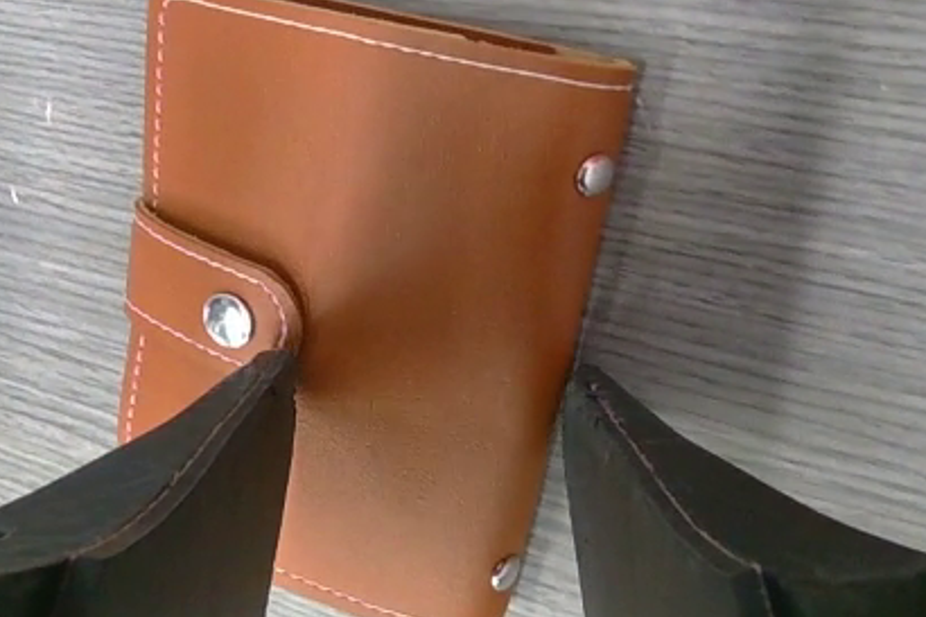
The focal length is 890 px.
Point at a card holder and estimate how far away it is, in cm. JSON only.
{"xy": [376, 186], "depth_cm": 13.5}
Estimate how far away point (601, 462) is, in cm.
11.4
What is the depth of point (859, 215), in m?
0.126
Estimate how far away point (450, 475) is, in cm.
14.7
